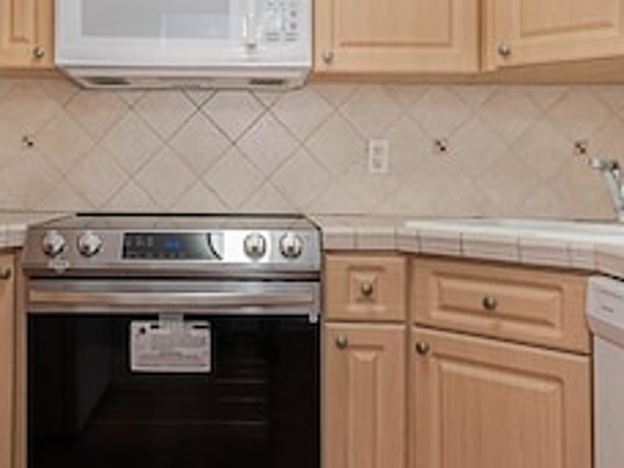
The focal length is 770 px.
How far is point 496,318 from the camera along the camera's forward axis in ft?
5.90

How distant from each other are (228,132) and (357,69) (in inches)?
19.2

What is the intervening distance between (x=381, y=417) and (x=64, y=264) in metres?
0.86

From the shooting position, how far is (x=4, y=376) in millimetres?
1826

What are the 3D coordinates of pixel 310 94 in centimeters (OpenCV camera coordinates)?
(-2, -45, 243)

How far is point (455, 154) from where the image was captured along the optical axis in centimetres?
249

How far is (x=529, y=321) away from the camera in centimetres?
174

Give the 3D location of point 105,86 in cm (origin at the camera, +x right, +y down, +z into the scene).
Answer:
(-65, -46, 230)

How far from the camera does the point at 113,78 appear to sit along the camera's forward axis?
6.99 ft

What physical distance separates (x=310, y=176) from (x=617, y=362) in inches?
45.7

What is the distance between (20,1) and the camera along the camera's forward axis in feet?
6.67

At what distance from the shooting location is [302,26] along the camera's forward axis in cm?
206

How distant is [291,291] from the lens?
186 centimetres

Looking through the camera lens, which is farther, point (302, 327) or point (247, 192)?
point (247, 192)

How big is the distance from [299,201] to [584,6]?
0.98m

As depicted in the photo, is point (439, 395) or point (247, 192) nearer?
point (439, 395)

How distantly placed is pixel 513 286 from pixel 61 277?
104cm

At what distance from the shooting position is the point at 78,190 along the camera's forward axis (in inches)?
93.5

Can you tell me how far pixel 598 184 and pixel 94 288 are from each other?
5.19ft

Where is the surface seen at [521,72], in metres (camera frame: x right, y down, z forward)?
(0.58, -0.46, 2.24)
